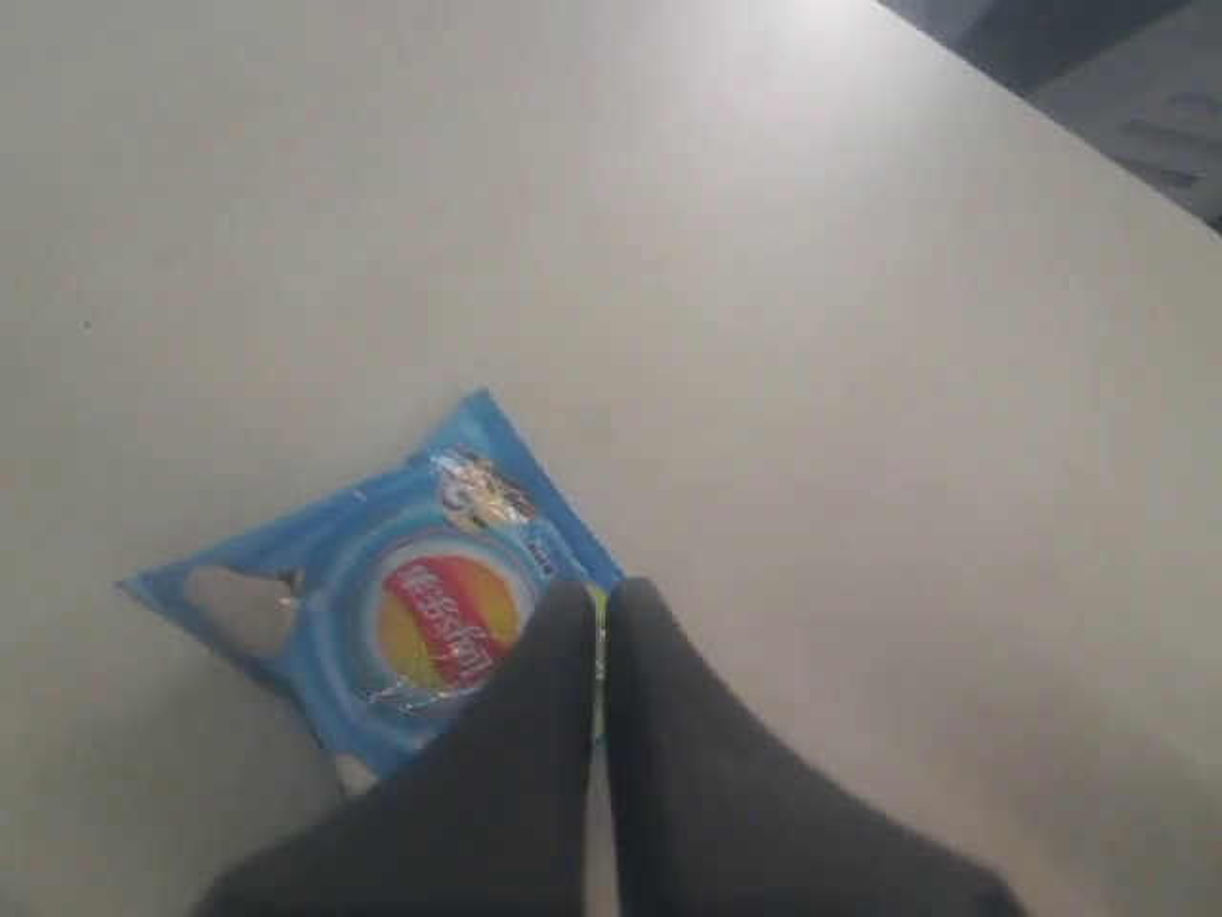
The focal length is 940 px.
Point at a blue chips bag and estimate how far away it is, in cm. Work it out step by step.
Pixel: (379, 600)
Endpoints: (258, 676), (538, 466)
Apparent size = √((538 - 258)² + (676 - 466)²) = 350 px
True size ≈ 11.5 cm
Distance from the camera = focal length × true size / apparent size = 940 × 11.5 / 350 = 30.9 cm
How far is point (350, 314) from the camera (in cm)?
38.7
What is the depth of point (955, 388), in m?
0.462
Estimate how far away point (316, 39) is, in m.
0.456
